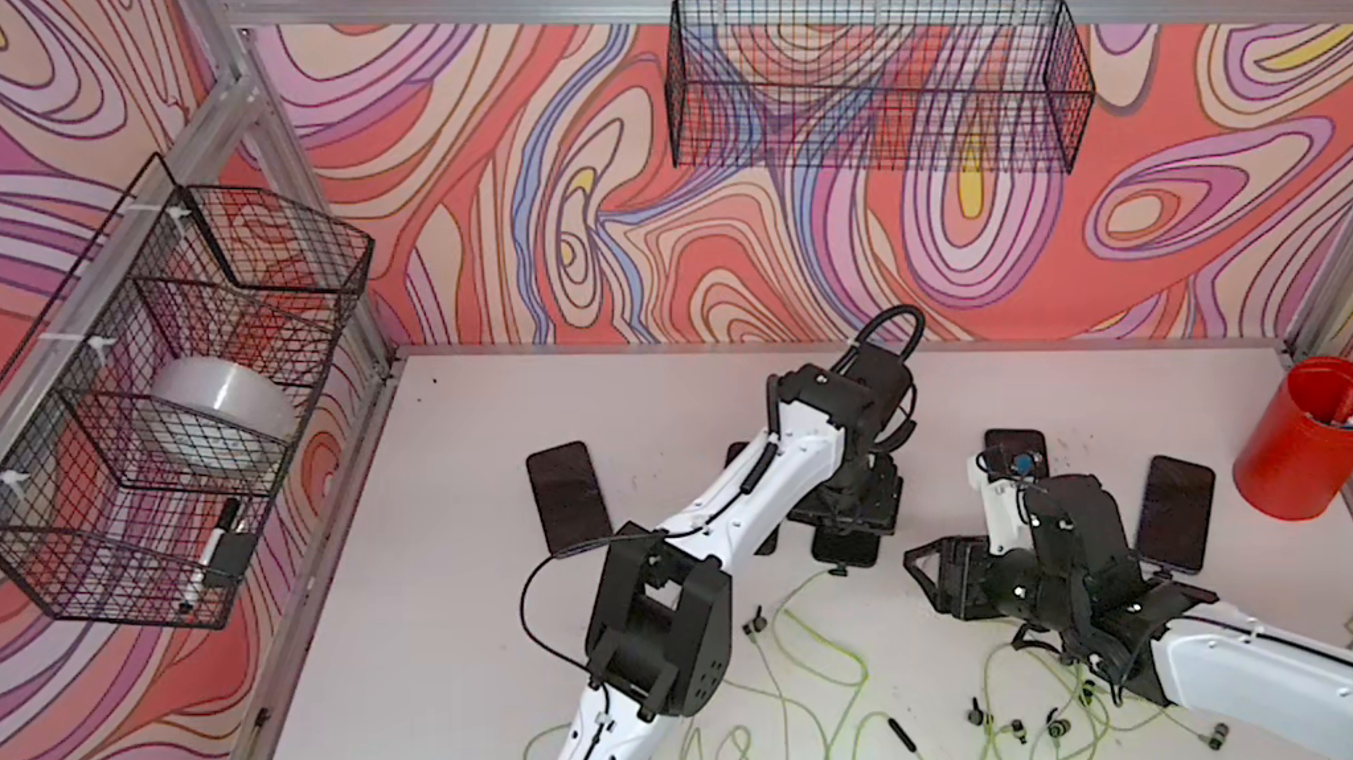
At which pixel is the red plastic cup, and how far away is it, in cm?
(1324, 415), 102.9 cm
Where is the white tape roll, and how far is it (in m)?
(201, 403), 0.743 m
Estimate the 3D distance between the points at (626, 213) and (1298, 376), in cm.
75.2
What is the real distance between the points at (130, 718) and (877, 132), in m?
0.89
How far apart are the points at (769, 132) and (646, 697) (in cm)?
62.8
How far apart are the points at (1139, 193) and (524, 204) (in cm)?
70.0
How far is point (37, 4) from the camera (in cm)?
71.3
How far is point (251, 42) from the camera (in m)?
0.94
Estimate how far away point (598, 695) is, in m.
0.69
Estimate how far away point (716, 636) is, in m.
0.68
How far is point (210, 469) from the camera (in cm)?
74.7
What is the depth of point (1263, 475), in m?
1.06
